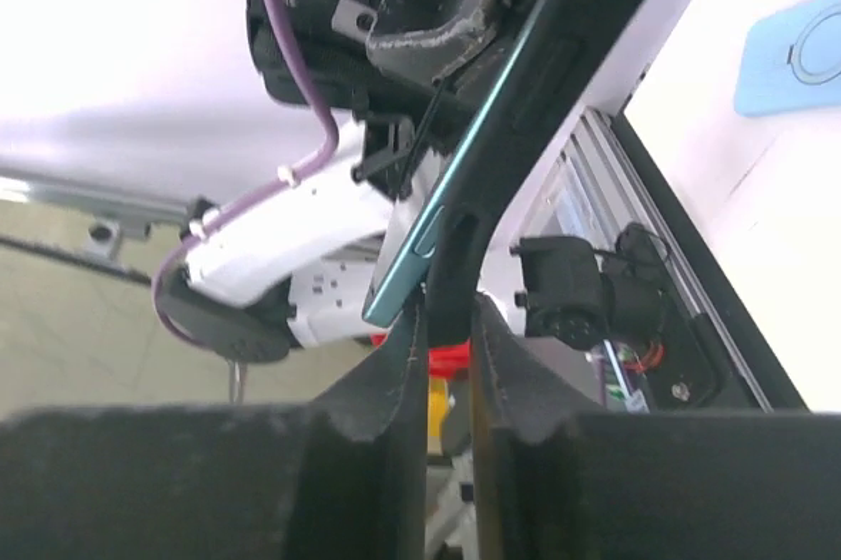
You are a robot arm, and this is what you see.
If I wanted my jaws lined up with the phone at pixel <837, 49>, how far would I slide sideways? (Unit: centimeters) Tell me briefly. Looks like 26.3cm to the right.
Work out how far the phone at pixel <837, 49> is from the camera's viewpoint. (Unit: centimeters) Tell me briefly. The depth is 38.0cm.
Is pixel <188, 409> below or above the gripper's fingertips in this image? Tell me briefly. In the image, pixel <188, 409> is below the gripper's fingertips.
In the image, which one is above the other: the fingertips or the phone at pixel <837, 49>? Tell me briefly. In the image, the phone at pixel <837, 49> is above the fingertips.
